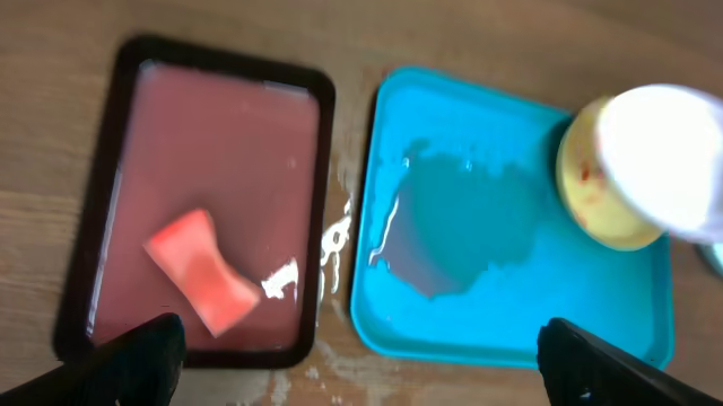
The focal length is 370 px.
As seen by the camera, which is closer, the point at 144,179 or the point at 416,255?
the point at 144,179

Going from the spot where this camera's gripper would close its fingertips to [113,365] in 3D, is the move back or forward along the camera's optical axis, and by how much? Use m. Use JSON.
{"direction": "back", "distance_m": 0.027}

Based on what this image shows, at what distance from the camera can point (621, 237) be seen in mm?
447

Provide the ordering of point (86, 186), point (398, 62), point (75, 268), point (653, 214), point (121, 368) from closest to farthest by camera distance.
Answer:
1. point (121, 368)
2. point (75, 268)
3. point (86, 186)
4. point (653, 214)
5. point (398, 62)

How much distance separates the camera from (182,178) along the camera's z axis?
1.083 ft

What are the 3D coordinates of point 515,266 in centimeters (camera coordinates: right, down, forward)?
(17.3, 7.1, 41.5)

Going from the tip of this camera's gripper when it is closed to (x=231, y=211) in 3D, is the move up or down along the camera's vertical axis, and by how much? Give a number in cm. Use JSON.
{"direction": "up", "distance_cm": 2.7}

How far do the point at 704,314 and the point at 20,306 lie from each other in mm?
758

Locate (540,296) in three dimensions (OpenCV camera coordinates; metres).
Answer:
(0.203, 0.106, 0.418)

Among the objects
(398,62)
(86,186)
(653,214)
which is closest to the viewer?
(86,186)

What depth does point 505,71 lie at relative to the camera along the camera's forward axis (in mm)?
465

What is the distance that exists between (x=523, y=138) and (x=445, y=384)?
0.978ft

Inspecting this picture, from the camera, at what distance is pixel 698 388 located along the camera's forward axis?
46.4 centimetres

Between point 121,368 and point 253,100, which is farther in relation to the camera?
point 253,100

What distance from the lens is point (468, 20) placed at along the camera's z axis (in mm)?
462

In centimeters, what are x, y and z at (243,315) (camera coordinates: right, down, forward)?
(-10.0, 9.4, 30.7)

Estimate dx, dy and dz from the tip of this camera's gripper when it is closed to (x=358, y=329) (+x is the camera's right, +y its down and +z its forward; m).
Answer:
(-0.003, 0.084, 0.245)

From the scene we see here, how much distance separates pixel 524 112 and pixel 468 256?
198 mm

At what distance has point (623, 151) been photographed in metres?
0.36

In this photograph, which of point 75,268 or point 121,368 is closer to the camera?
point 121,368

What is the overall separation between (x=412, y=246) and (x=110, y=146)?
29.1 cm

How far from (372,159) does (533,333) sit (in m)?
0.26

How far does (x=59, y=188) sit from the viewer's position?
0.999 feet

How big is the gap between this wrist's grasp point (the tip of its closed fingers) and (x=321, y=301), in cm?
26.4

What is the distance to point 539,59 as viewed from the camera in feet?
1.59

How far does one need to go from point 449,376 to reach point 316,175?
24.4 centimetres

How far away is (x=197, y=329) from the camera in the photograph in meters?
0.31
